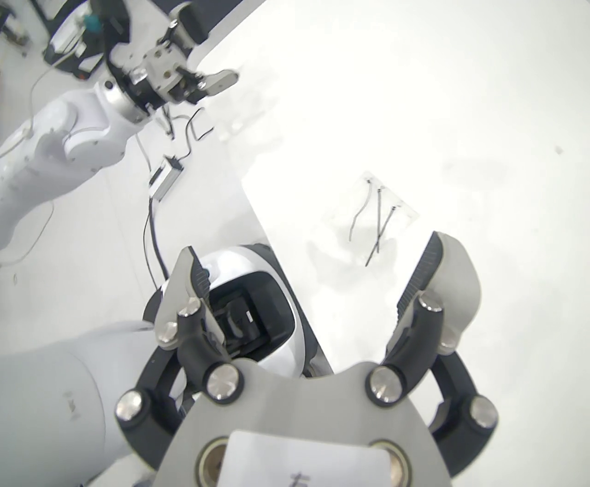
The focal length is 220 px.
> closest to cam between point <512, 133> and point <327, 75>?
Point <512, 133>.
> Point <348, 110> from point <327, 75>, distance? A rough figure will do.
Roughly 3 inches.
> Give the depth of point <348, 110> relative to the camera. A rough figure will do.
Roughly 14 inches.
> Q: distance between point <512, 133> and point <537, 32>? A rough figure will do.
Roughly 6 inches.
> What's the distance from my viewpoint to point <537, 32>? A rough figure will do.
Roughly 10 inches.
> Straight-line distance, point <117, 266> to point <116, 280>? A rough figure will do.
Roughly 4 inches.
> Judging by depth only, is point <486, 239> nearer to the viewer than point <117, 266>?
Yes.
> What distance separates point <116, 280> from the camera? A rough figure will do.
Roughly 59 inches.
